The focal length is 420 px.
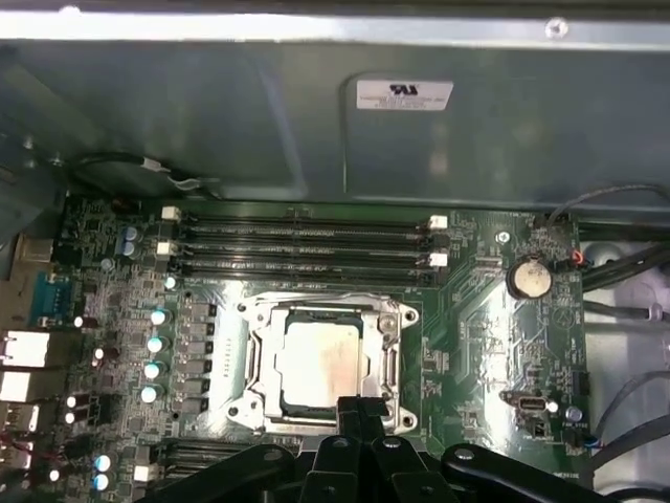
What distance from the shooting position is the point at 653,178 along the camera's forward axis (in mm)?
194

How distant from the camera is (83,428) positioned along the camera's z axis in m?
0.227

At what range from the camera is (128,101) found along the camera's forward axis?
0.506ft

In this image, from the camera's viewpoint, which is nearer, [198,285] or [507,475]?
[507,475]

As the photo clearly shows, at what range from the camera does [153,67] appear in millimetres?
132

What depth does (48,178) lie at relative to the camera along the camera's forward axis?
0.203 metres

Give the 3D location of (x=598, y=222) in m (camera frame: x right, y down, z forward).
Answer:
(0.164, -0.022, 0.254)

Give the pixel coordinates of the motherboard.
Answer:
(492, 324)

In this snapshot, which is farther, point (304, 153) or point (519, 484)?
point (304, 153)

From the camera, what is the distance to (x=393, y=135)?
0.546 ft

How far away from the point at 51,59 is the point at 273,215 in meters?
0.134

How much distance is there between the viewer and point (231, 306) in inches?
9.41

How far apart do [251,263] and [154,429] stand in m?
0.106

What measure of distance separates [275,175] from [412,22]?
0.131 m

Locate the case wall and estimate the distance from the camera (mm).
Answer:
(209,115), 161 mm

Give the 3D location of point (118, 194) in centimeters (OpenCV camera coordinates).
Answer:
(-12.7, -3.8, 24.5)

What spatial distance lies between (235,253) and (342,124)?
0.113 m

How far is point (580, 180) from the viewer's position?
201mm
